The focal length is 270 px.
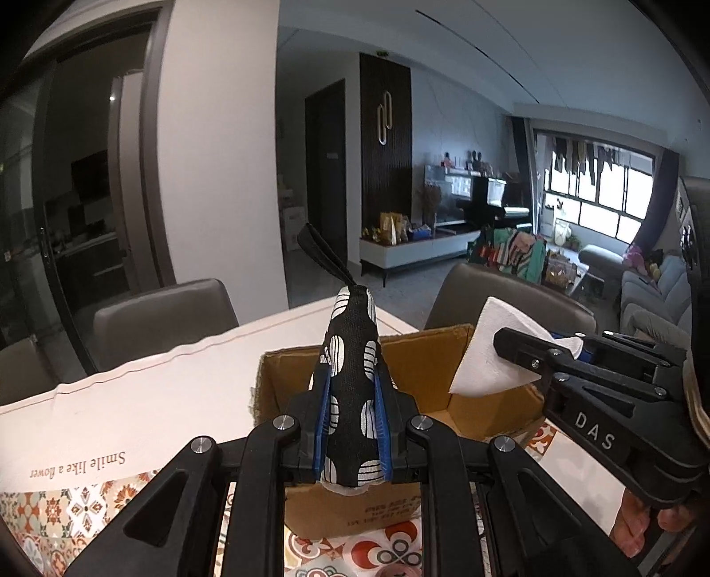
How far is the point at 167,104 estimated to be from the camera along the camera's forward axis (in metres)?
0.76

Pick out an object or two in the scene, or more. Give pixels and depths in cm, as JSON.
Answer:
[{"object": "spotted pouch", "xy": [353, 377], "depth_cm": 10.7}, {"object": "tabletop", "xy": [155, 400], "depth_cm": 35.5}, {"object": "big cardboard box", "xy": [400, 373], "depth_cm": 29.4}]

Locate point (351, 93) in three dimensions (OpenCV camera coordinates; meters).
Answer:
(-0.003, -2.008, 2.077)

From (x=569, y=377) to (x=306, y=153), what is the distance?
3.58 meters

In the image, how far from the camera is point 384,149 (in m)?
2.35

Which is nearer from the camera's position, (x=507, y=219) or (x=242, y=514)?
(x=242, y=514)

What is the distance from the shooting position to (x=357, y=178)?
241.7 centimetres

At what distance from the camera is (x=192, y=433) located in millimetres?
311

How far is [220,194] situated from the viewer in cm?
110.7

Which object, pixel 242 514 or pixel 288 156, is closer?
pixel 242 514

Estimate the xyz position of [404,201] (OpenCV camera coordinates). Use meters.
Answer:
(0.552, -1.062, 2.725)

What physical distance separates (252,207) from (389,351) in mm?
1202

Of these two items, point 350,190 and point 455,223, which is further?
point 455,223

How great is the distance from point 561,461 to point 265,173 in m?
1.46

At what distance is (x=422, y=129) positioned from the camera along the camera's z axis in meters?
2.50

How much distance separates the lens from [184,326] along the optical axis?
0.52 m

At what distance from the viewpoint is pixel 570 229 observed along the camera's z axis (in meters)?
3.78

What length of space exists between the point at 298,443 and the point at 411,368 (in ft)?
0.78
